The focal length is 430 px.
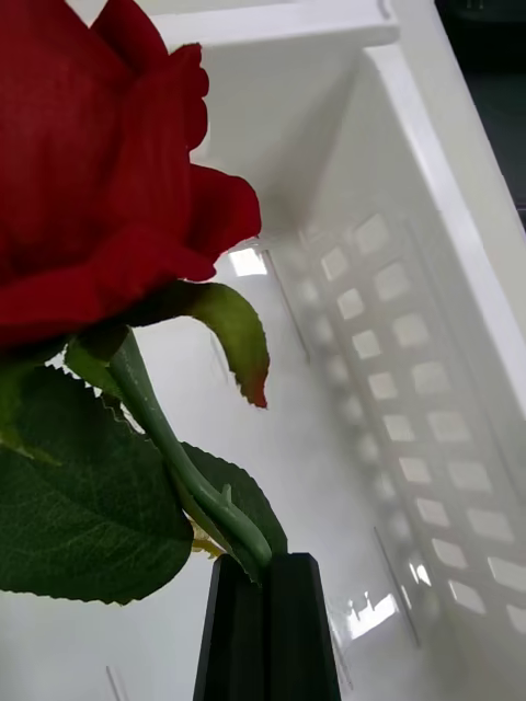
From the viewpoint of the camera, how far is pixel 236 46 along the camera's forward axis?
0.153 m

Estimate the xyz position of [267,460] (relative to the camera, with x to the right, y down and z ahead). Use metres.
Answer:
(0.006, 0.061, 0.244)

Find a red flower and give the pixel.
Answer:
(98,186)

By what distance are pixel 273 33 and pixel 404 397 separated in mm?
173

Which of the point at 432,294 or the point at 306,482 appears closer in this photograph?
the point at 432,294

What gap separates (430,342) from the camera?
200 mm

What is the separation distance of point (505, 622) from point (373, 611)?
0.219 ft

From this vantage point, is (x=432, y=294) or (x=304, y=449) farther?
(x=304, y=449)

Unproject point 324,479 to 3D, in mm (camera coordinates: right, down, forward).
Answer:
(39, 74, 249)

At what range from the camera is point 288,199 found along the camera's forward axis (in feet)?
0.851

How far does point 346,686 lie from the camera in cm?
23.4

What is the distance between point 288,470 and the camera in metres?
0.245

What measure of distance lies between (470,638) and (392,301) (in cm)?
19.5

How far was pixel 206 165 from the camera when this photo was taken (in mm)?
210

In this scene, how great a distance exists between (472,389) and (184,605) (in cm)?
17.9

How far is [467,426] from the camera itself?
195 millimetres

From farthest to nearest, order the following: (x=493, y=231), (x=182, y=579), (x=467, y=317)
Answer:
1. (x=493, y=231)
2. (x=182, y=579)
3. (x=467, y=317)

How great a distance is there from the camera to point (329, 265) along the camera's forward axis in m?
0.252
